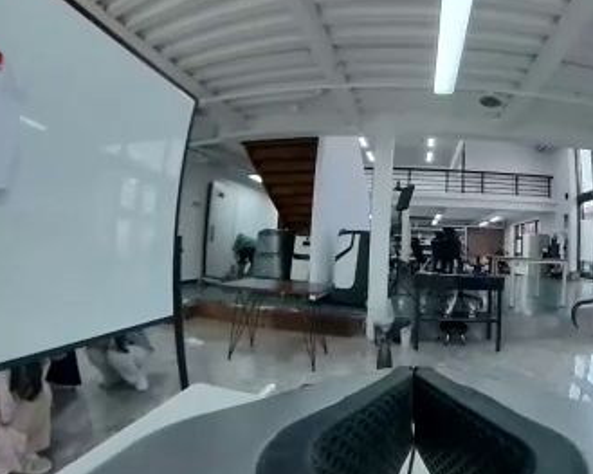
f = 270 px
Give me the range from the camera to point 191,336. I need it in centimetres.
346.1 cm.

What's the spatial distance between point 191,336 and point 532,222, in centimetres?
I'd say 561.4 cm.

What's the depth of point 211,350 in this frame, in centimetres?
Estimated at 301.8 cm.

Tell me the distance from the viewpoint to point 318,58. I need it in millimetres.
The depth is 2207 mm.

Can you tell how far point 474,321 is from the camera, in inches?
Close to 98.4 in.

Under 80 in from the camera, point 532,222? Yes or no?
no

